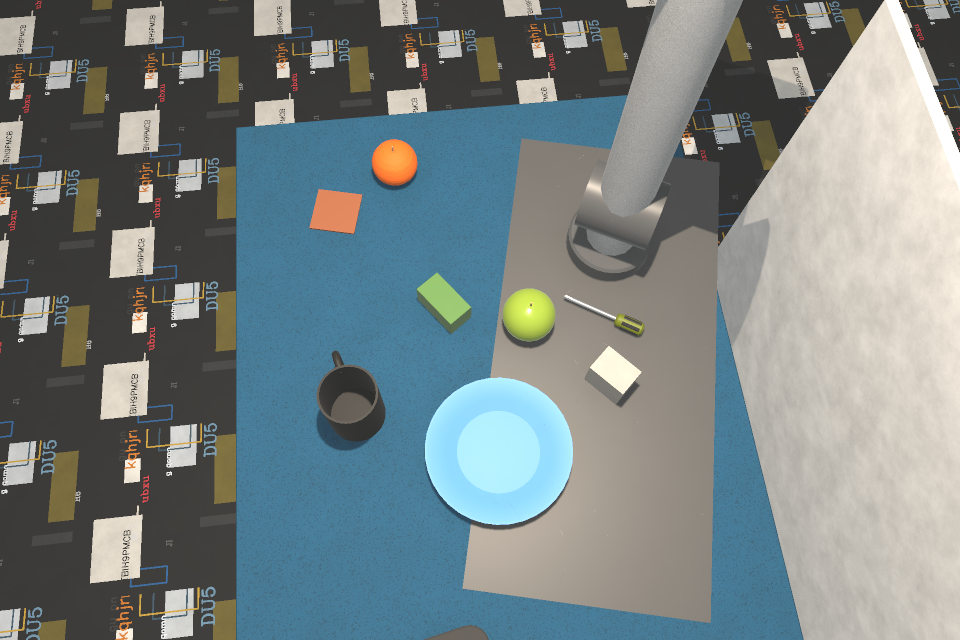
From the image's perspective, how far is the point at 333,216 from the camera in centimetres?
118.9

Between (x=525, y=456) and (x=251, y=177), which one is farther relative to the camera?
(x=251, y=177)

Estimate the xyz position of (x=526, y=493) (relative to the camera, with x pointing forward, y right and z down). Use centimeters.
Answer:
(103.5, 6.2, 23.2)

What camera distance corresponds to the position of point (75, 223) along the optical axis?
7.118 feet

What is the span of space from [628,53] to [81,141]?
166.9 cm

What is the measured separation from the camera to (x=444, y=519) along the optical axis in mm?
1029

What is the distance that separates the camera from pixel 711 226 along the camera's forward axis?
119.9 cm

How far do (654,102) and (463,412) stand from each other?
0.487 m

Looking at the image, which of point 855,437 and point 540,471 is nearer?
point 540,471

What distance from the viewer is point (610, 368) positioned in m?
1.055

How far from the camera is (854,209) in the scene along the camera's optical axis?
129.9cm

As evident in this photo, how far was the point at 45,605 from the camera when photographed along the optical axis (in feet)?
5.918

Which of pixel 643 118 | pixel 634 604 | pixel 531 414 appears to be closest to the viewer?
pixel 643 118

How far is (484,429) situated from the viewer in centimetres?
107.1

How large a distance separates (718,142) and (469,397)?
1.568m

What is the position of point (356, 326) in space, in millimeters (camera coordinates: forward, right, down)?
(1127, -180, 9)

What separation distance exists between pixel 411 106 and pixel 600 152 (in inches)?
48.10
